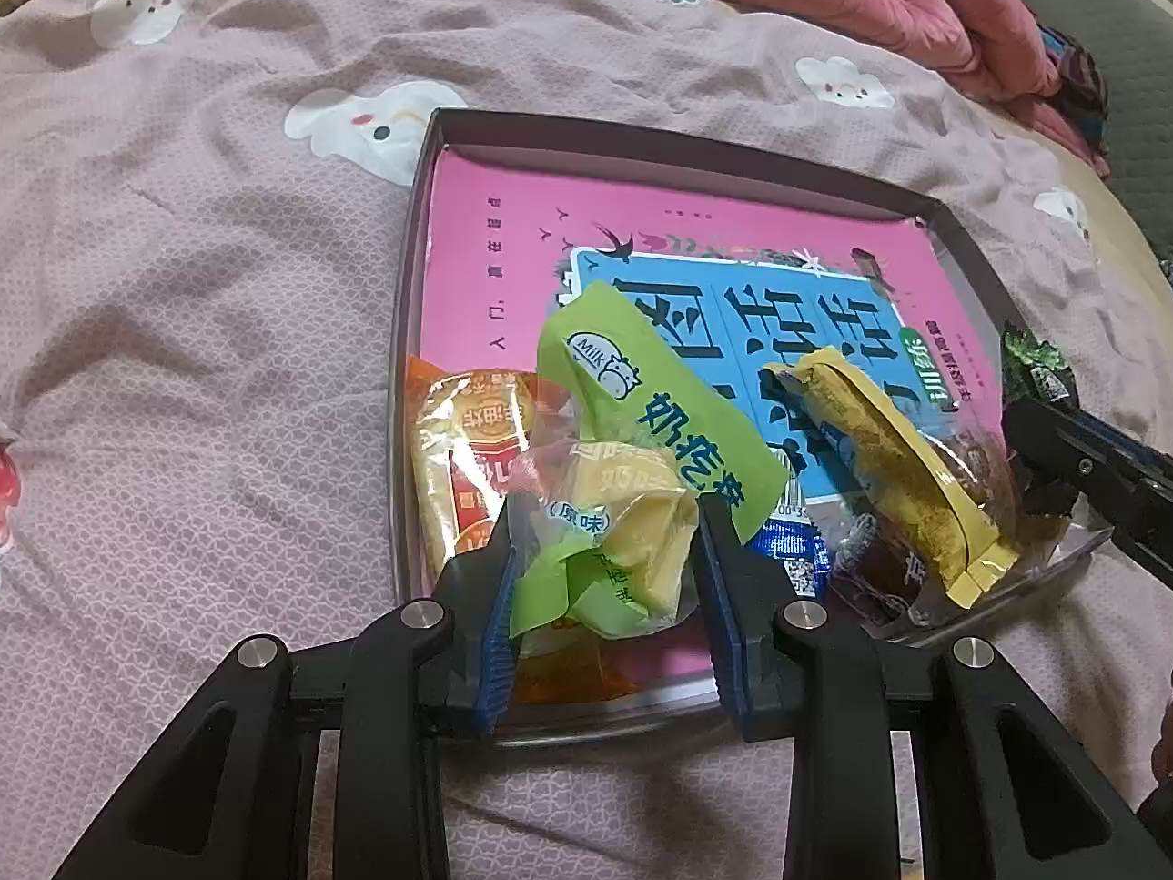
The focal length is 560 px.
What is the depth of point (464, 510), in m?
0.13
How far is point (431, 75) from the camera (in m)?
0.26
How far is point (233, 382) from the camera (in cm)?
14.9
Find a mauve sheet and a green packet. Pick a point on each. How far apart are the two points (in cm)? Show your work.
Mauve sheet: at (154, 255), depth ≈ 14.3 cm
Green packet: at (603, 349), depth ≈ 13.2 cm
Difference across the image ≈ 16.3 cm
Depth difference = 14.3 − 13.2 = 1.1 cm
Total distance = √(difference across the image² + depth difference²) = √(16.3² + 1.1²) = 16.3 cm
